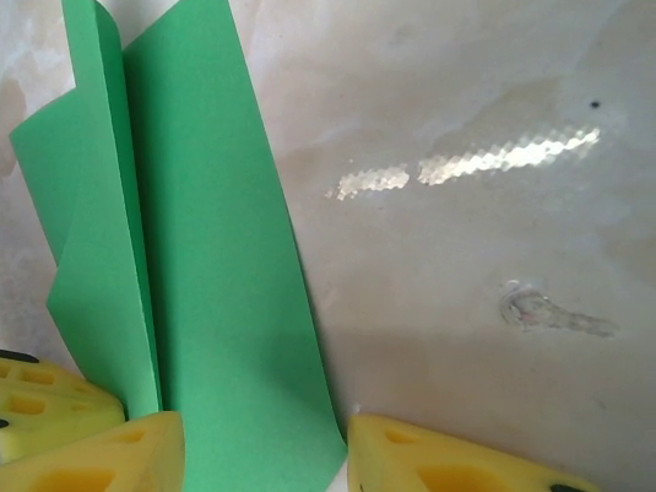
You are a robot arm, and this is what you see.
Gripper-to-green paper at column 237, row 344 alignment offset, please. 0.6 cm left and 0.8 cm up should do it.
How far into the scene is the green paper at column 237, row 344, counting from the camera? Roughly 10.5 cm.
